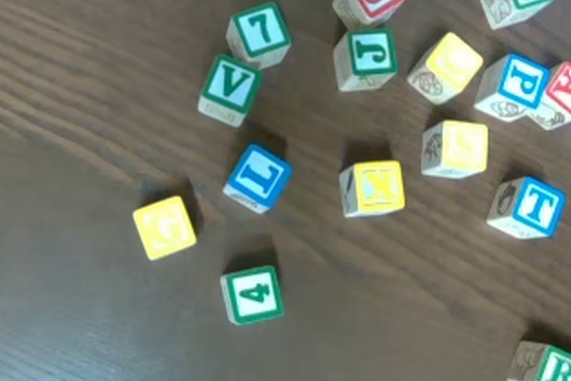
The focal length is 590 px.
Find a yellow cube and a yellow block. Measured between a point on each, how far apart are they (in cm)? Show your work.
Yellow cube: at (159, 219), depth ~ 34.6 cm
Yellow block: at (458, 62), depth ~ 37.5 cm
Difference in the image plane ~ 21.4 cm
Depth difference = 37.5 - 34.6 = 2.9 cm
Straight-line distance = sqrt(difference in the image plane**2 + depth difference**2) = sqrt(21.4**2 + 2.9**2) = 21.6 cm
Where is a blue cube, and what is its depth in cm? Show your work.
Pixel: (261, 176)
Opposite edges: (243, 205), (272, 155)
Size in the image = sqrt((272 - 243)**2 + (205 - 155)**2) = 58 px
True size ~ 3.5 cm
Distance from the camera = focal length * true size / size in the image = 590 * 3.5 / 58 = 35.6 cm
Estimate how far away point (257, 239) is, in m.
0.38
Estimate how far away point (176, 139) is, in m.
0.38
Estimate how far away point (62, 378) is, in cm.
36.2
